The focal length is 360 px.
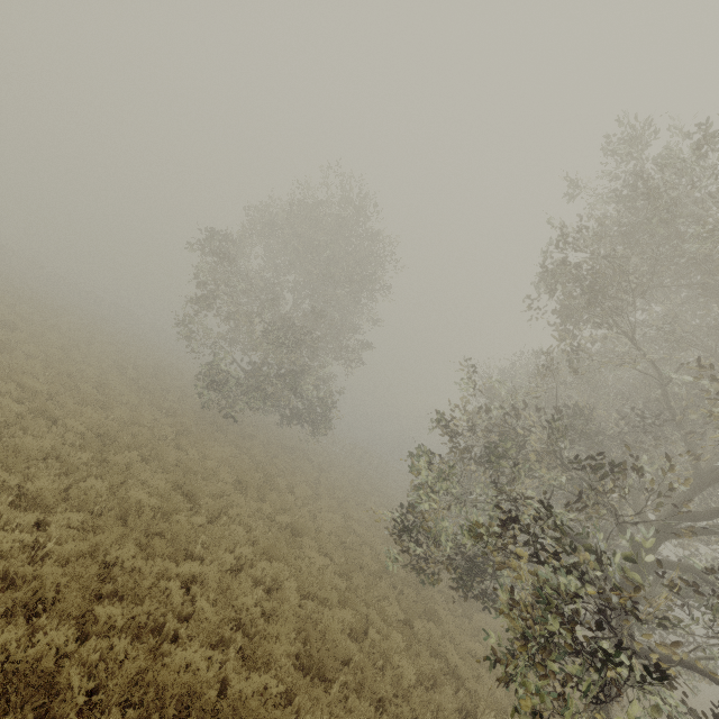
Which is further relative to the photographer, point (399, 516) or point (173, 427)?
point (173, 427)

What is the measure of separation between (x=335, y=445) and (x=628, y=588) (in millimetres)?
33933

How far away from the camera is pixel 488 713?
7.80m

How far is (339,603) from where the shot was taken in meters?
9.68

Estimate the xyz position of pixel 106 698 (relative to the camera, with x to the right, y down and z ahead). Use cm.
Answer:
(-325, 434, 461)

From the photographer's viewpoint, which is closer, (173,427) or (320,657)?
(320,657)

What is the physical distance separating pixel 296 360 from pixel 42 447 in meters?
13.2

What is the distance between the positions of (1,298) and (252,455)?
17209mm

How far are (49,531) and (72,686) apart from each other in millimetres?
2851

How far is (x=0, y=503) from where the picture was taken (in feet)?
21.0

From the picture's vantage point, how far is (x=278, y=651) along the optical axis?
6328 mm

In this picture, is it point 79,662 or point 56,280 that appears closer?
point 79,662

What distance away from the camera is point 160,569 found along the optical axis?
6922 millimetres

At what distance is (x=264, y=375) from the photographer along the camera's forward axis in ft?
63.8

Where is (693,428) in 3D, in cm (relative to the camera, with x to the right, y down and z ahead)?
(967, 200, 1041)

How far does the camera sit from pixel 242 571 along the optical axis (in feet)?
29.7

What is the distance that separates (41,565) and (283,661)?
4.28 meters

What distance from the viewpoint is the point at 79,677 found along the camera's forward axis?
14.1ft

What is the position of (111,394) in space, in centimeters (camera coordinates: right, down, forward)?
(-1037, 148, 1505)

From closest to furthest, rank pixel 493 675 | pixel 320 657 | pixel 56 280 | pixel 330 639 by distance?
pixel 320 657 < pixel 330 639 < pixel 493 675 < pixel 56 280

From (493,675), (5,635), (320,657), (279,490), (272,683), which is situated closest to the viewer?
(5,635)

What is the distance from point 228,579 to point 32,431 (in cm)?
656
